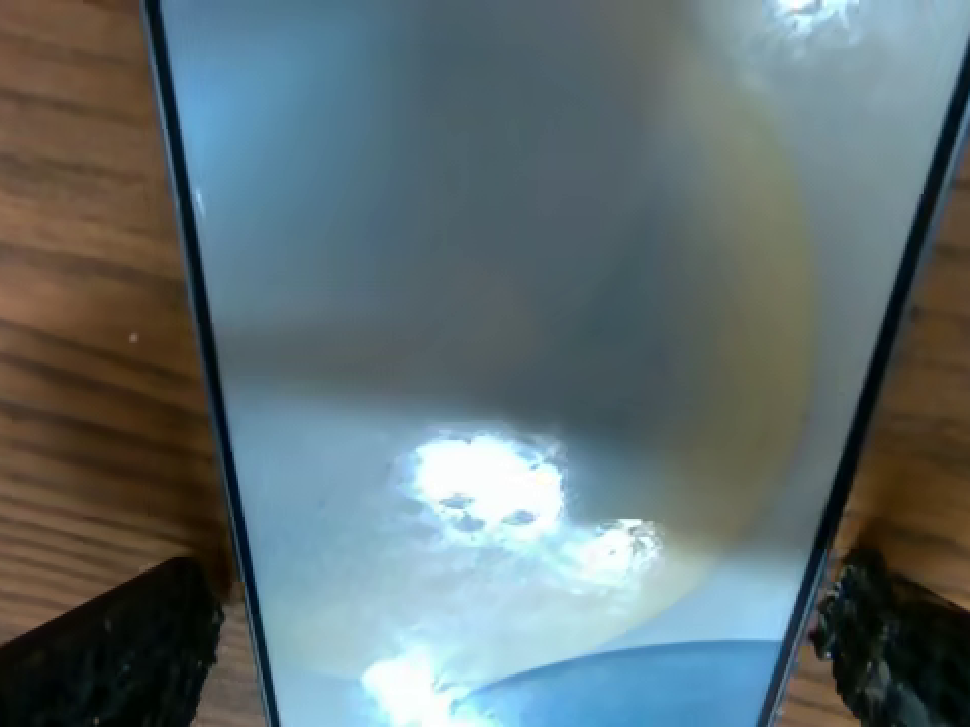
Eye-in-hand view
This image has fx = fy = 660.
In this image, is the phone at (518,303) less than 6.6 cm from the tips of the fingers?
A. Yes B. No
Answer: A
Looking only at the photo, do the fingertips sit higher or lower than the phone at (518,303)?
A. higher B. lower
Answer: B
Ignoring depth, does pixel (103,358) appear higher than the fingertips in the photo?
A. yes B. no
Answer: A
